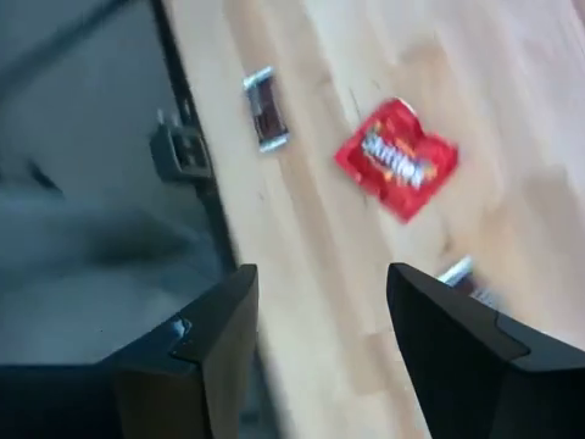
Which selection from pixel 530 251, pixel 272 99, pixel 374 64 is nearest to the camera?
pixel 530 251

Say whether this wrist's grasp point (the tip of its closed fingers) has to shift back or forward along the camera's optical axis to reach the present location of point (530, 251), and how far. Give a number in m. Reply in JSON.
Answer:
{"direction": "forward", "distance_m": 0.172}

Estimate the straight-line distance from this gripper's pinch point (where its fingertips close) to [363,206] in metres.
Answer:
0.230

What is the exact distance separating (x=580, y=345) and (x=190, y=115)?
1.260 ft

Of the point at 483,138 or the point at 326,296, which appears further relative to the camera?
the point at 326,296

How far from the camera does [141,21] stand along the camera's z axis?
0.435 metres

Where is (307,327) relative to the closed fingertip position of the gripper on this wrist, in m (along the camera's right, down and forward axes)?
(0.002, 0.077, 0.242)

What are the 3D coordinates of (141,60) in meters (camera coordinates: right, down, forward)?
(-0.165, -0.175, 0.435)

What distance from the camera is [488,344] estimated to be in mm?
64

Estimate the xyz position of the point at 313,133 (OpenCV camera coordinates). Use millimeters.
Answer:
(19, -76, 351)

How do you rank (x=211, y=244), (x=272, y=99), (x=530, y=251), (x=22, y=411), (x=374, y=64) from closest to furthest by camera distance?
(x=22, y=411) → (x=530, y=251) → (x=374, y=64) → (x=272, y=99) → (x=211, y=244)

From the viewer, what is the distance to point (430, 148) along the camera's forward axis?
0.992ft

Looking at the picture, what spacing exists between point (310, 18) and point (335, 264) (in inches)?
8.62

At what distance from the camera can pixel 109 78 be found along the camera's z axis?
17.94 inches

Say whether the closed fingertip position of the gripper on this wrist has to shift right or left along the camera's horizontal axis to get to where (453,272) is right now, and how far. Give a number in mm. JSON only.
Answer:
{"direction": "right", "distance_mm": 111}

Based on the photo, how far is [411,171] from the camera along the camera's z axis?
1.014ft

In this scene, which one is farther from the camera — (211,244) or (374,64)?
(211,244)

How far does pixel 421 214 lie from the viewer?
0.313 metres

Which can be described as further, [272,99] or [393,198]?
[272,99]

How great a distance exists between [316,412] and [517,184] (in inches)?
9.82

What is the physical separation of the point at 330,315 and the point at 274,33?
261mm

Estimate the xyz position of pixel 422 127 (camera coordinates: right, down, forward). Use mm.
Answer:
(103, -73, 312)

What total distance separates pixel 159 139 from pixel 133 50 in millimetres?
157

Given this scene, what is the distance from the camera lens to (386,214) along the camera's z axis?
323mm

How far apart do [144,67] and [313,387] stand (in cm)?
37.1

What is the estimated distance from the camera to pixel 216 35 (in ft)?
1.292

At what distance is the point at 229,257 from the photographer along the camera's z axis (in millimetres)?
384
